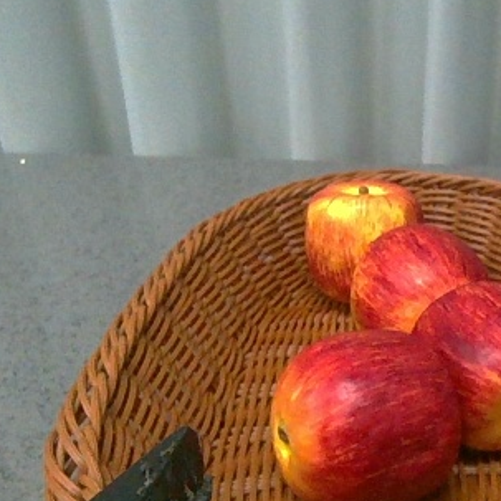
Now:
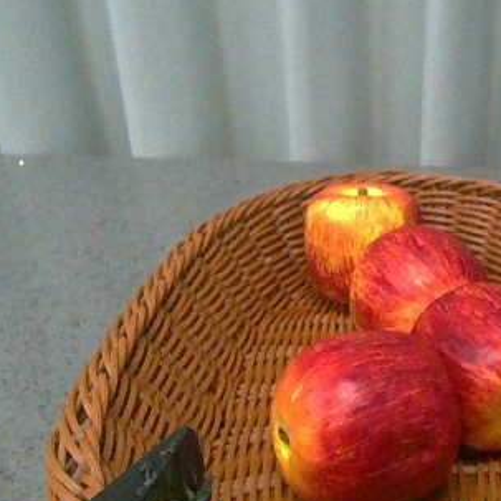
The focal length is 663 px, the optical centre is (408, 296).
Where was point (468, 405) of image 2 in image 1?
[469, 406]
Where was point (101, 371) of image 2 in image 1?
[100, 370]
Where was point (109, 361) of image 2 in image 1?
[109, 360]
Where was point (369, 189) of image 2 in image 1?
[370, 188]
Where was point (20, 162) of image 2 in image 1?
[21, 161]
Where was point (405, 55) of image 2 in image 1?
[407, 53]
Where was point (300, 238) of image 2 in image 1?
[300, 237]
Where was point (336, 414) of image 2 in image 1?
[336, 414]
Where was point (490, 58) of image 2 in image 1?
[492, 56]
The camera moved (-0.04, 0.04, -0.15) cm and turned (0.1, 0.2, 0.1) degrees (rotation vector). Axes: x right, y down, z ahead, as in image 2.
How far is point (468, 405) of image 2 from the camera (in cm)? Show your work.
Match in image 1: (469, 406)
Lens distortion: small
Without the rotation = (469, 406) rotated by (-0.1, -0.2, -0.1) degrees = (467, 407)
Parallax in y = 407 − 405 = 2 px, too small to triangulate
Depth ≈ 25.8 cm
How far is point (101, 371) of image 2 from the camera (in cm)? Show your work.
Match in image 1: (100, 370)
Lens distortion: small
Without the rotation = (100, 370) rotated by (-0.1, -0.2, -0.1) degrees = (97, 372)
Parallax in x = 97 − 101 = -4 px, too small to triangulate
Depth ≈ 25.0 cm
